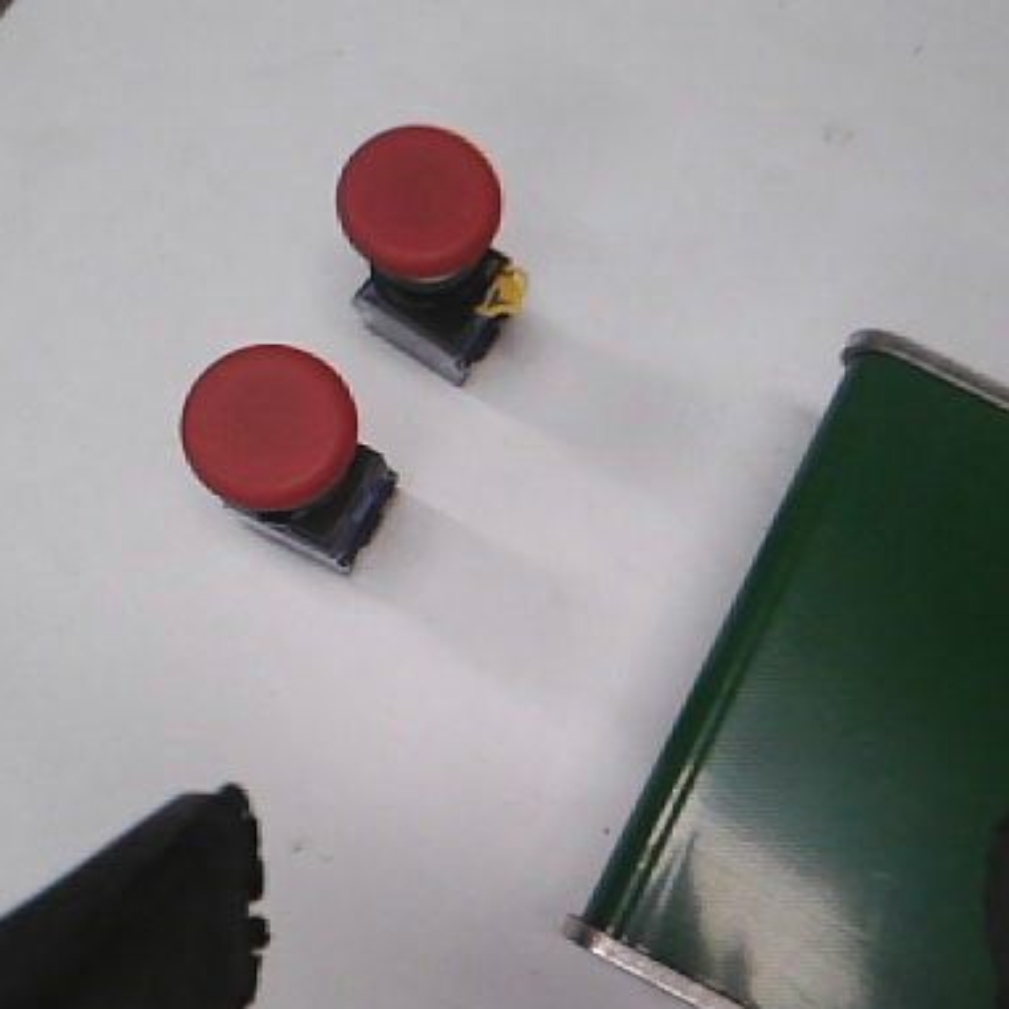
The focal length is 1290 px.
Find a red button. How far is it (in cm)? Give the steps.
Position in the image: (268, 411)
Endpoints: (181, 427), (356, 427)
Apparent size = 356 - 181 = 175 px
Physical size ~ 3.8 cm
Depth = focal length * physical size / apparent size = 1290 * 3.8 / 175 = 28.0 cm
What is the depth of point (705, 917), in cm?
27.9
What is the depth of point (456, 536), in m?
0.364
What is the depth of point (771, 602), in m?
0.297
